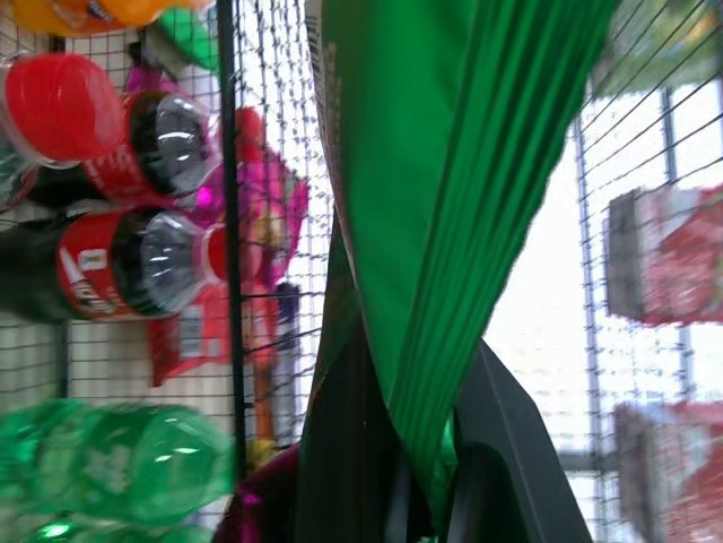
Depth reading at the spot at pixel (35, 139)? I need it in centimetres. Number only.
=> 14.6
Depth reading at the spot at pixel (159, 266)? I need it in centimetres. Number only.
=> 22.2
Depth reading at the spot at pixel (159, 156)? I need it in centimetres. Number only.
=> 23.2
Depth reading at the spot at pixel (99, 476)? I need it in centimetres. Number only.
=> 21.1
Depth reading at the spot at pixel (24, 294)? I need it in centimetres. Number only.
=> 23.0
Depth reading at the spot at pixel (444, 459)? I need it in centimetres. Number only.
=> 6.2
